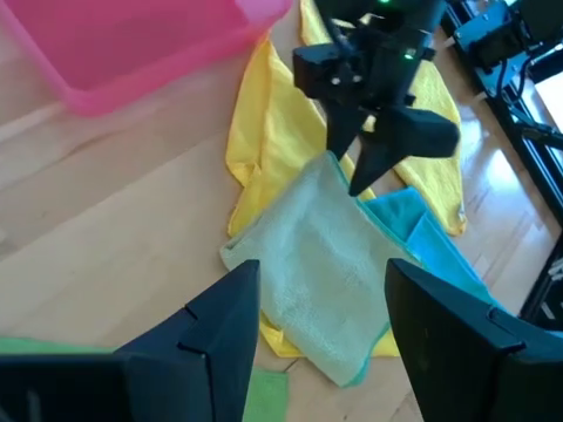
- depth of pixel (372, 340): 0.420 m
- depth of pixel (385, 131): 0.301 m
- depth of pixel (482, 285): 0.528 m
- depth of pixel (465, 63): 0.631 m
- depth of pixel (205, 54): 0.388 m
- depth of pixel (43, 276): 0.305 m
